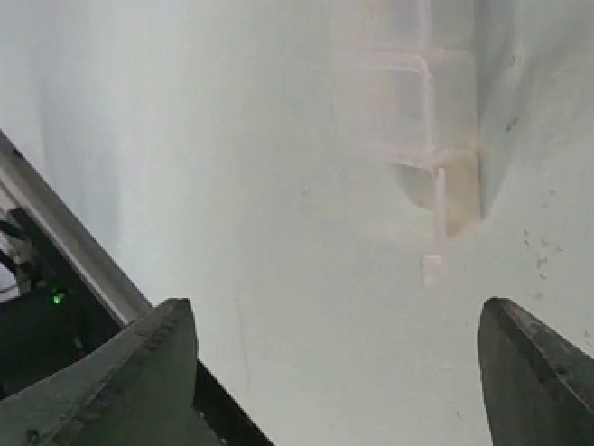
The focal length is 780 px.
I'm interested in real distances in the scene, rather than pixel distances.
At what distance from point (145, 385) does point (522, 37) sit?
141 mm

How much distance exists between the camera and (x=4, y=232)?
0.548 m

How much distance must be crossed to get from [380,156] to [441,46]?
0.166ft

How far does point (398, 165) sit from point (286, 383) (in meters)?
0.141

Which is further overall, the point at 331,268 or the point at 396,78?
the point at 331,268

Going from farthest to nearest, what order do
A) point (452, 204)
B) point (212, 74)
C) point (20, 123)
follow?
point (20, 123) > point (212, 74) > point (452, 204)

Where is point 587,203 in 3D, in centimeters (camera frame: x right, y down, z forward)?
(7.6, -0.5, 19.9)

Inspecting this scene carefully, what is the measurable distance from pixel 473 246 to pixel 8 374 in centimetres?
34.2

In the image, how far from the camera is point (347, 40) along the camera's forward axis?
25.1 cm

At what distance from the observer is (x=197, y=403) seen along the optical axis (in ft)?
1.441

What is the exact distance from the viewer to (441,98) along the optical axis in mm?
220

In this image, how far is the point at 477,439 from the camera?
0.857ft

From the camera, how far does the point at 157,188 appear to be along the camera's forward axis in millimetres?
393

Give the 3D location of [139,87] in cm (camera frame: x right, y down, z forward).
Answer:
(-7.4, -6.5, 37.6)

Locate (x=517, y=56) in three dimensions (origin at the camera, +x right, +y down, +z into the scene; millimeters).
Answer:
(59, -44, 203)

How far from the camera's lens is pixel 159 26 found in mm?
342

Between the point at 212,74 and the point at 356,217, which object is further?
the point at 212,74

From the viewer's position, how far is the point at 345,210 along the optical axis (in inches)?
11.03

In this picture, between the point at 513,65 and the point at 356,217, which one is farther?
the point at 356,217

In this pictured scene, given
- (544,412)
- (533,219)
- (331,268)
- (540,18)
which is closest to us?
(544,412)

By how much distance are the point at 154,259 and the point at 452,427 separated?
0.207m

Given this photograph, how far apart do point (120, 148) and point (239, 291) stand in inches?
4.35

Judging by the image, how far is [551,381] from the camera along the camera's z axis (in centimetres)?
9.7
